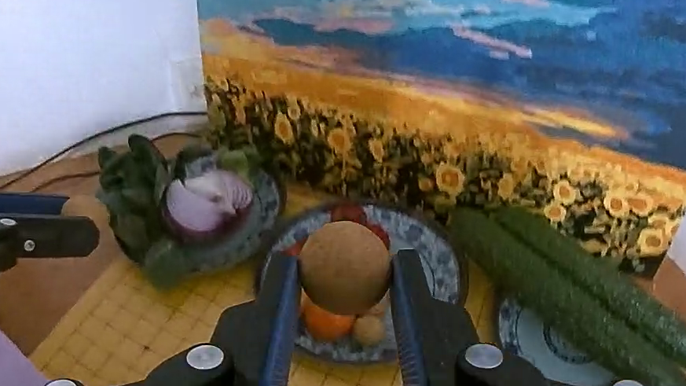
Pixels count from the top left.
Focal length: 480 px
To move the view from the brown fruit @ (344, 263) over to the long cucumber @ (510, 263), should the frame pan left or right?
[A] left [B] right
Answer: [B] right
If the long cucumber @ (510, 263) drifted to the right in the image, would it gain clearance from the brown fruit @ (344, 263)?
[A] yes [B] no
Answer: [A] yes
